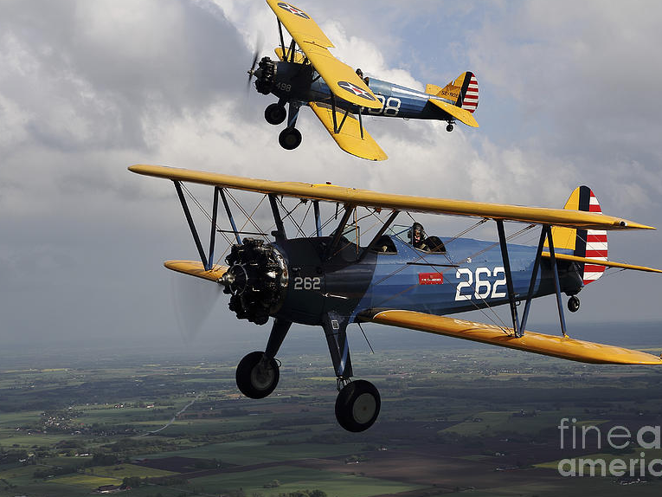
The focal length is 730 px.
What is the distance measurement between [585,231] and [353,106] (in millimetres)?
7987

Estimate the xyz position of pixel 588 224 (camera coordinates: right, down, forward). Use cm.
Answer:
(389, -36, 1103)

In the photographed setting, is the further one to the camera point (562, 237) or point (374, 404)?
point (562, 237)

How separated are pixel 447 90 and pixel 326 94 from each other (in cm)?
800

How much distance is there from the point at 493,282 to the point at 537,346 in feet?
16.8

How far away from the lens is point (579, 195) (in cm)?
1982

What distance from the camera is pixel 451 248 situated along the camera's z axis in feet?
52.1

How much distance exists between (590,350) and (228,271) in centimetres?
606

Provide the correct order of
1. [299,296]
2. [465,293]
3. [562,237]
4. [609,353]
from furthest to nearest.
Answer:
[562,237] → [465,293] → [299,296] → [609,353]

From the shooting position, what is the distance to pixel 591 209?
19.8 meters

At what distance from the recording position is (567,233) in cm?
1954

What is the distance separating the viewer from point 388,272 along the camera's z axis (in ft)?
46.7

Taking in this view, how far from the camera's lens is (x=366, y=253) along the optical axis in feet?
45.5

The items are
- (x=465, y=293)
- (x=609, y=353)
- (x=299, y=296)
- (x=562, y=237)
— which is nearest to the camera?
(x=609, y=353)

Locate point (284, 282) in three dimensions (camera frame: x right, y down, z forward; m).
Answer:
(-0.82, 0.60, 12.80)

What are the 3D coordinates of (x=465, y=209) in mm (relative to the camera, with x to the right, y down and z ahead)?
(2165, -636, 11797)

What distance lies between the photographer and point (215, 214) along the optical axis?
1546 centimetres

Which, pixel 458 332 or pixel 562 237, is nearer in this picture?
pixel 458 332

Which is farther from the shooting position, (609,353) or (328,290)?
(328,290)

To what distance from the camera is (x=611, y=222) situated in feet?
35.0

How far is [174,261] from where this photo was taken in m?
18.3

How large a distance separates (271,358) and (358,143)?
26.7ft

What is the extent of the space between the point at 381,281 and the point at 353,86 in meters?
5.99
